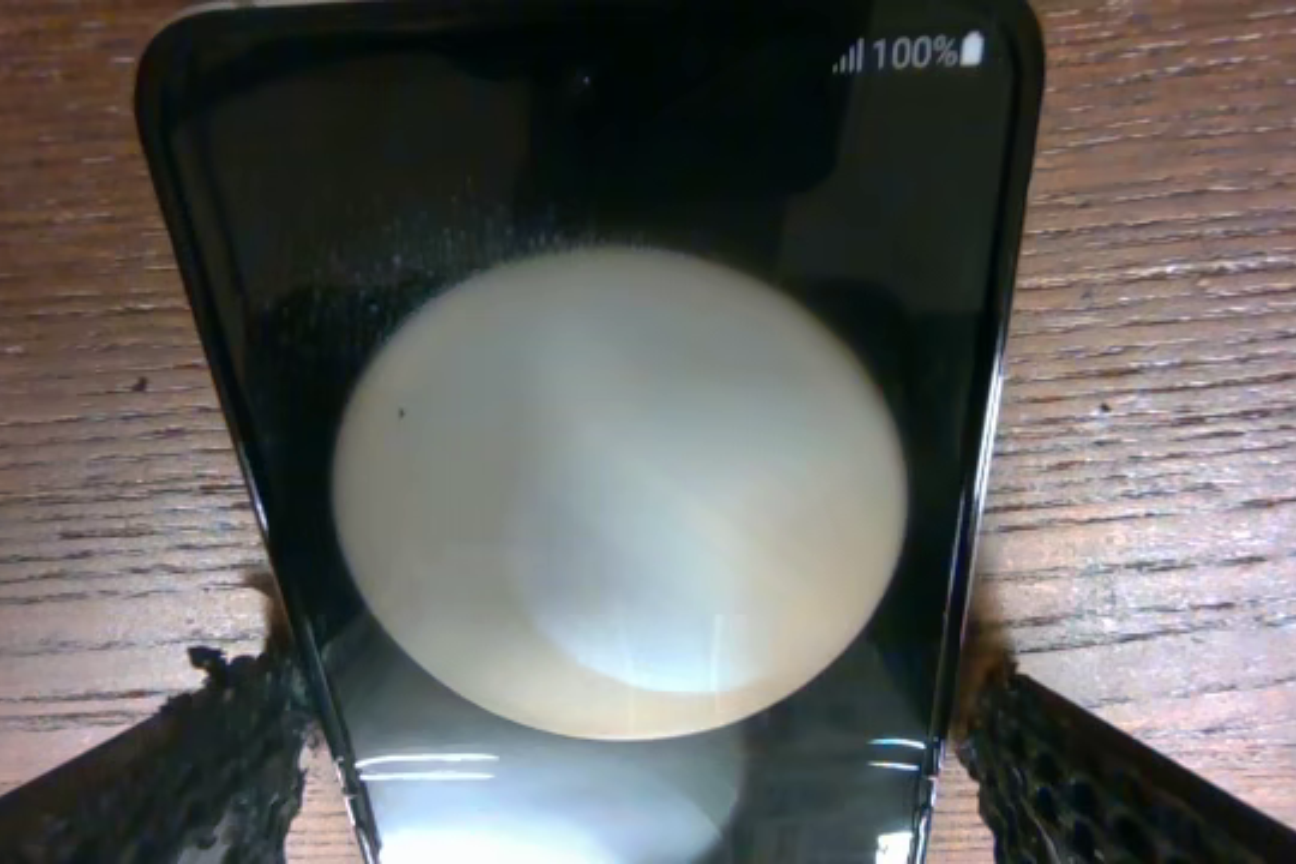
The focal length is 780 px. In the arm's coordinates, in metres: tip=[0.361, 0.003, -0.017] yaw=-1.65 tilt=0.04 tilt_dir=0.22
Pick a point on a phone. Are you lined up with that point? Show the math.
Phone: at (404, 145)
Where the gripper would land: (645, 708)
Offset right in the image ~ -0.021 m
Offset up in the image ~ 0.066 m
Image right, in the arm's axes = (cos(yaw), sin(yaw)) = (cos(-1.65), sin(-1.65)) = (-0.079, -0.997)
Image up, in the arm's axes = (-sin(yaw), cos(yaw)) = (0.997, -0.079)
Move = offset right * image right + offset up * image up = -0.021 * (-0.079, -0.997) + 0.066 * (0.997, -0.079) = (0.067, 0.016) m
Target = tip + move = (0.361, 0.003) + (0.067, 0.016) = (0.428, 0.019) m
Length of the move = sqrt(0.067**2 + 0.016**2) = 0.069 m
Lined up (within 0.02 m)? 0.069 >= 0.02, so no
